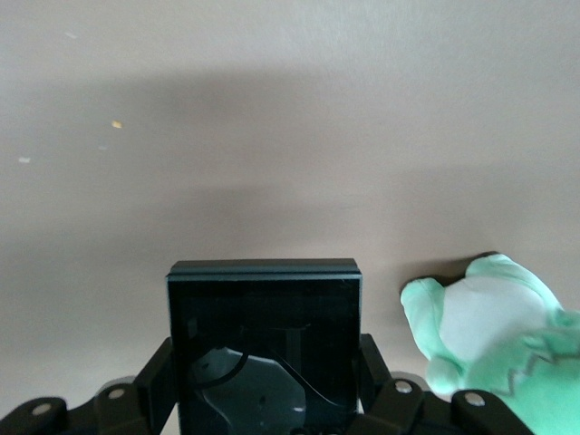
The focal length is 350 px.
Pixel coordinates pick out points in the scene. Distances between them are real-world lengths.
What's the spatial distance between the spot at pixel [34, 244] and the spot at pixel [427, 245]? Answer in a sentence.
That's roughly 34.8 cm.
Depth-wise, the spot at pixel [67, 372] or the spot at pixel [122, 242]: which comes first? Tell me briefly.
The spot at pixel [122, 242], I think.
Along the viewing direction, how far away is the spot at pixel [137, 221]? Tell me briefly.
Depth: 29.9 cm.
